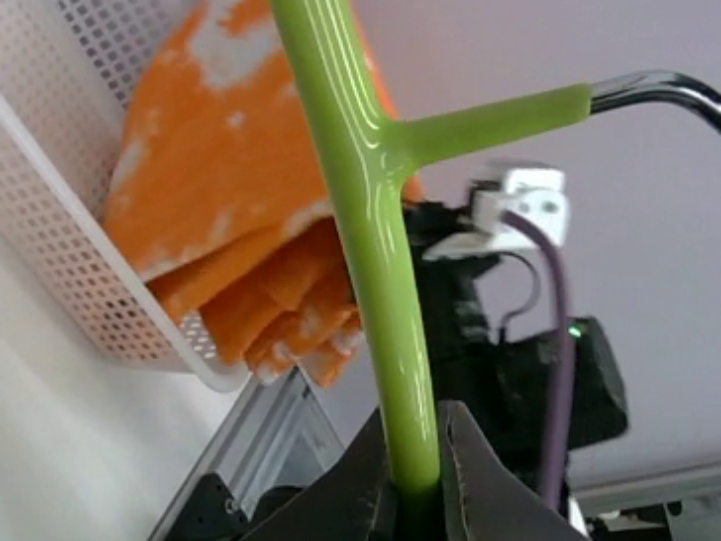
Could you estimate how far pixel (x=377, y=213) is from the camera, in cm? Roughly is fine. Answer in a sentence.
In this image, the depth of pixel (x=377, y=213) is roughly 9cm.
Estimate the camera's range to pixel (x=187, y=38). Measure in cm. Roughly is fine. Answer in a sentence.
From where the picture was taken, pixel (x=187, y=38) is about 56cm away.
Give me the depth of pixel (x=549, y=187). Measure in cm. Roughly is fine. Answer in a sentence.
From where the picture was taken, pixel (x=549, y=187) is about 42cm away.
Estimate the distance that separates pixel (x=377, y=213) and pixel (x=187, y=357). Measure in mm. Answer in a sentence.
A string stretched from pixel (x=377, y=213) to pixel (x=187, y=357) would measure 484mm.
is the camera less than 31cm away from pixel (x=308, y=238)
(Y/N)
N
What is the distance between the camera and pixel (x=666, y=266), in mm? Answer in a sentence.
Relative to the camera, pixel (x=666, y=266) sits at a depth of 715mm.
